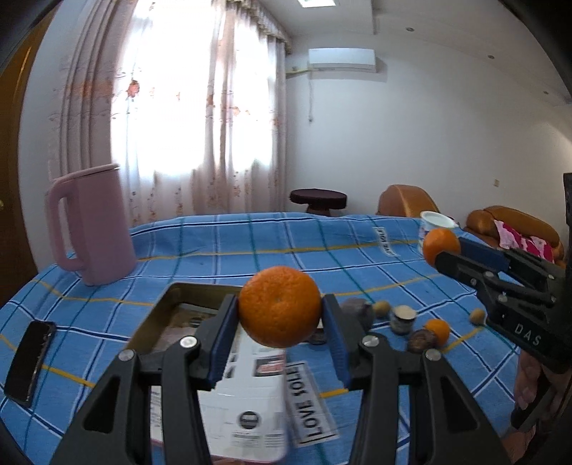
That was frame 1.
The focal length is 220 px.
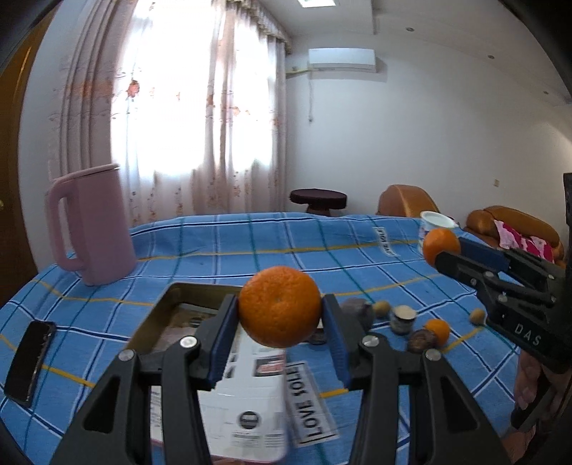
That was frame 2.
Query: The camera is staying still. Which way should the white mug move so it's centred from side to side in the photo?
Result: left
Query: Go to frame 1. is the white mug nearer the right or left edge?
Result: right
